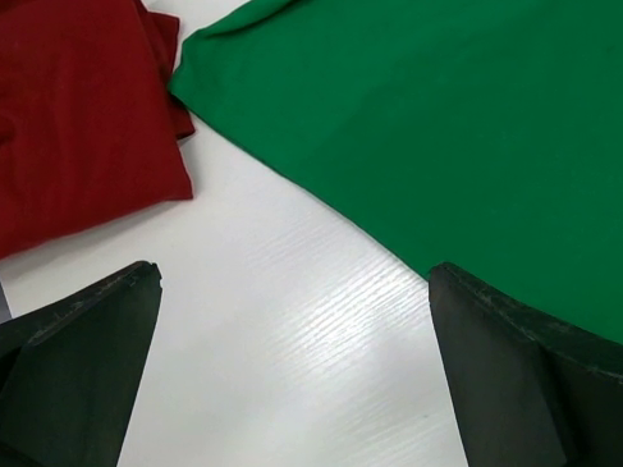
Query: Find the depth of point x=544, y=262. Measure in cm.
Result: 31 cm
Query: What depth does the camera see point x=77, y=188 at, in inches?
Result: 14 in
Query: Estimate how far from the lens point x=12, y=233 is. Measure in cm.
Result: 37 cm
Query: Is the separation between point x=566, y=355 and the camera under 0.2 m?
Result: yes
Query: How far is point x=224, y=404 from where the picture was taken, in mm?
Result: 357 mm
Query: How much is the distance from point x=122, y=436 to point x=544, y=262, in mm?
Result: 271 mm
